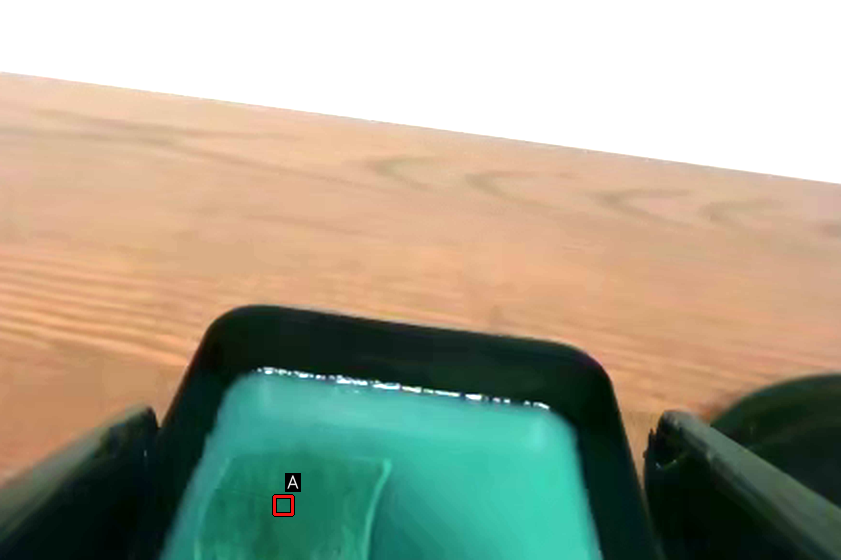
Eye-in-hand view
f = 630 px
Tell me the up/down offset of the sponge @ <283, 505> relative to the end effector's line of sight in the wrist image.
Down 137 mm.
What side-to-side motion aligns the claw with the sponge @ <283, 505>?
Left 49 mm.
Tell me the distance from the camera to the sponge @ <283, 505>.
Roughly 246 mm.
